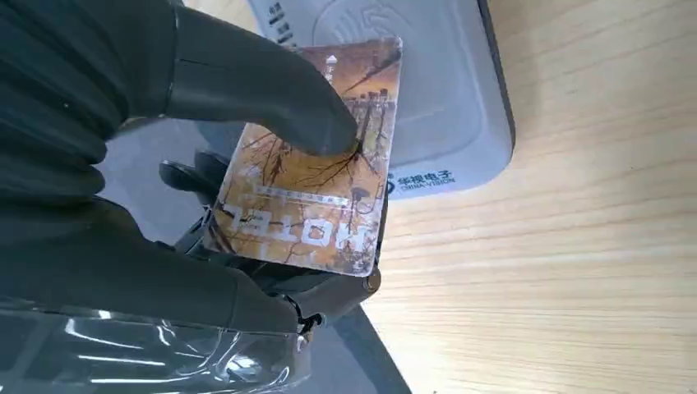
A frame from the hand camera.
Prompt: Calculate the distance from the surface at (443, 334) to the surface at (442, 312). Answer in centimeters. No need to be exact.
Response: Somewhere around 2 centimeters.

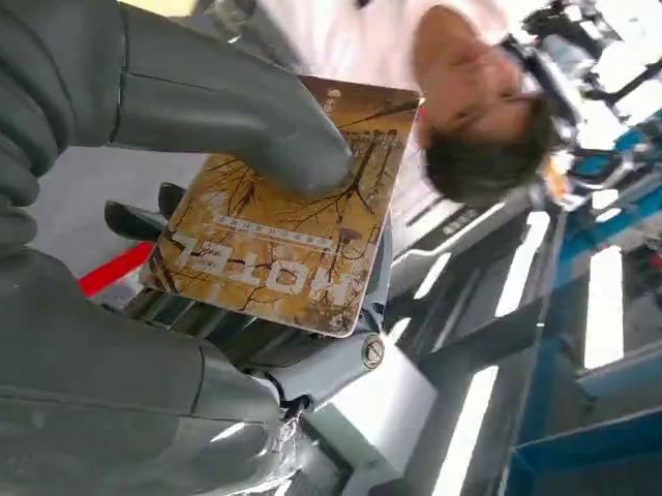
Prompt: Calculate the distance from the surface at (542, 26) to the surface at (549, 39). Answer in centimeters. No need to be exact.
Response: Somewhere around 13 centimeters.

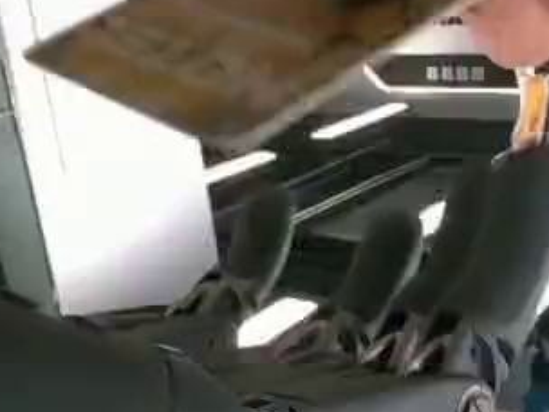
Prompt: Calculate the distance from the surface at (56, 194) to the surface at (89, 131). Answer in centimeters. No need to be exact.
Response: Somewhere around 33 centimeters.

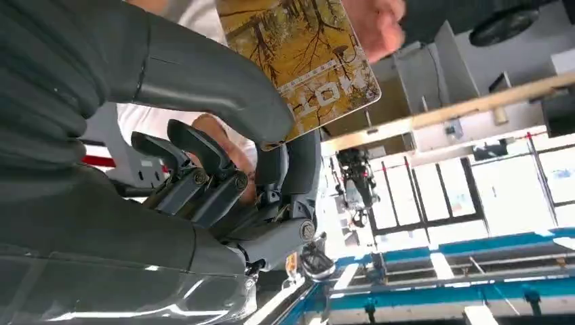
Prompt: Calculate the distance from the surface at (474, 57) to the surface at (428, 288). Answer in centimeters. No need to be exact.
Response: Somewhere around 275 centimeters.

